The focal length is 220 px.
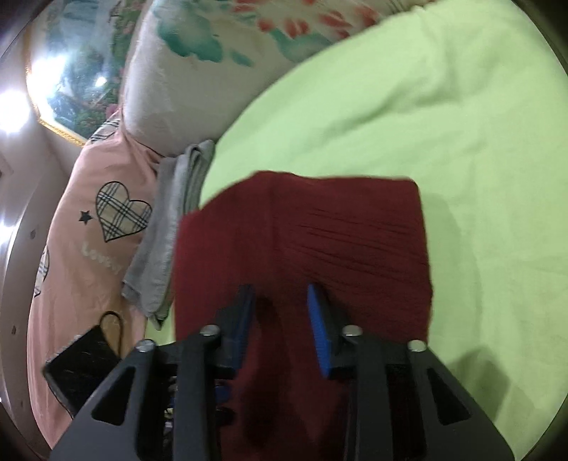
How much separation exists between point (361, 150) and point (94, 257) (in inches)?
26.78

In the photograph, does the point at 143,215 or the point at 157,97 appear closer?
the point at 157,97

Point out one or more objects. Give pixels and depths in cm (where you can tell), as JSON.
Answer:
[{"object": "pink heart-print blanket", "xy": [89, 230]}, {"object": "dark red ribbed sweater", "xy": [336, 241], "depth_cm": 13.1}, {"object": "lime-green sheet", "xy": [479, 159]}, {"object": "floral white pillow", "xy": [199, 70], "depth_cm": 33.9}]

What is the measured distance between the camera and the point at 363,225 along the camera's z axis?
0.129 m

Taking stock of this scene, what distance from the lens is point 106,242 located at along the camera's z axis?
19.63 inches

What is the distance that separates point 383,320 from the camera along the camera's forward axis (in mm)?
101

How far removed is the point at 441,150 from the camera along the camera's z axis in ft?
0.416

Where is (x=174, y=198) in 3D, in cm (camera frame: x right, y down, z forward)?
(-27.4, -9.4, 50.5)

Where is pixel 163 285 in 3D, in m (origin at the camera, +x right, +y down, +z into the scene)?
(-0.266, 0.113, 0.431)

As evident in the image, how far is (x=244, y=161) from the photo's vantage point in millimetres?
359

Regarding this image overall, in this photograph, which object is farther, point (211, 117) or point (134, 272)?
point (134, 272)

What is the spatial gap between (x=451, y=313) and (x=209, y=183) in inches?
19.00

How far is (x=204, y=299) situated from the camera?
15.6 cm

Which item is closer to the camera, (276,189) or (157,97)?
(276,189)

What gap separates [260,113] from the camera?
1.195ft

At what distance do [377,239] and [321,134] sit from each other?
159mm

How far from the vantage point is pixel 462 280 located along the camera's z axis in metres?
0.094

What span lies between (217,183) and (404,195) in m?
0.377
